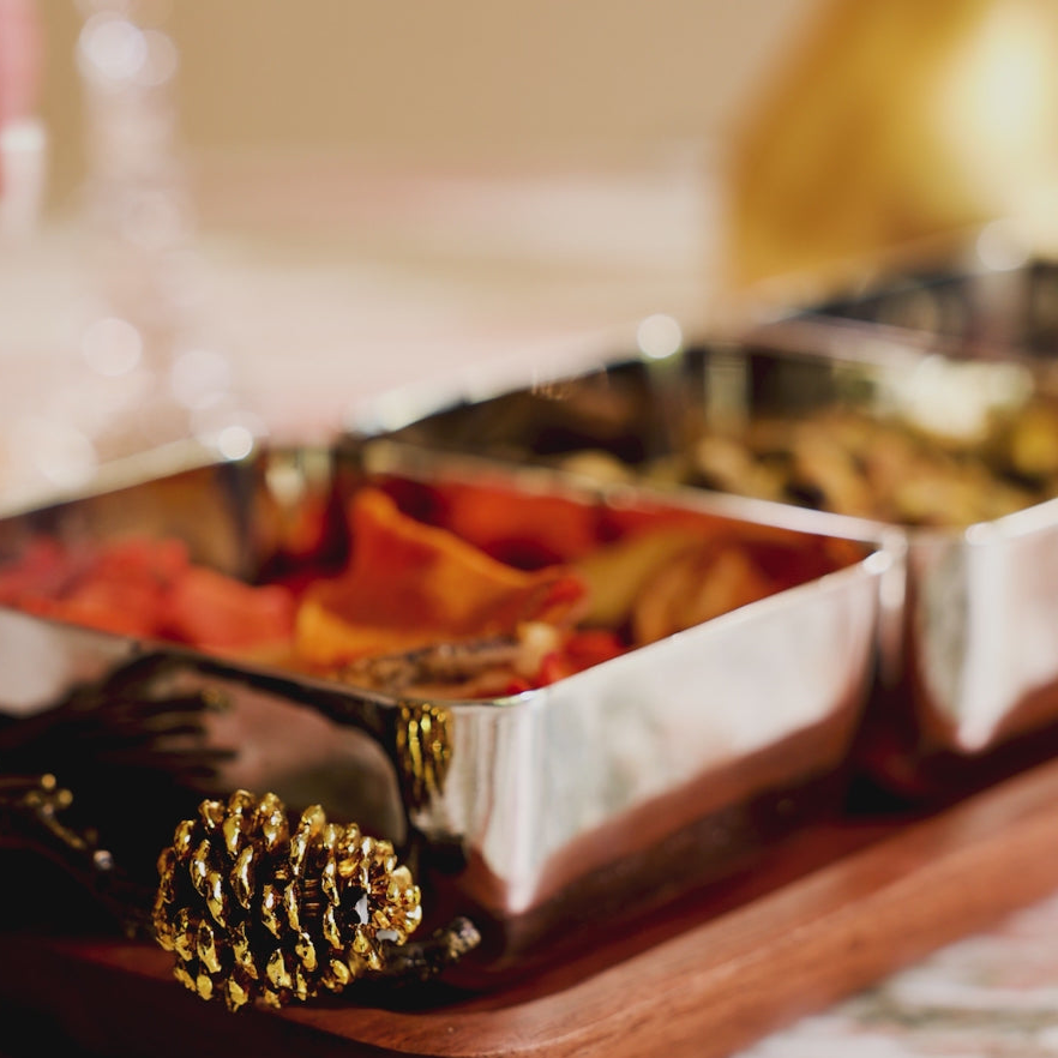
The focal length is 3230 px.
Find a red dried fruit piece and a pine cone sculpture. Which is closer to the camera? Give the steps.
Red dried fruit piece: pixel (421, 591), depth ≈ 43.1 cm
Pine cone sculpture: pixel (278, 903), depth ≈ 36.3 cm
Compare the depths: 36.3 < 43.1
Answer: pine cone sculpture
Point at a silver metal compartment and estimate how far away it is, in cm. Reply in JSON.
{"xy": [397, 759], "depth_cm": 37.5}
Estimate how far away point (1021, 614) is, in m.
0.429
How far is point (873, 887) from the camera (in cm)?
41.1
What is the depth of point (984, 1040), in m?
0.406
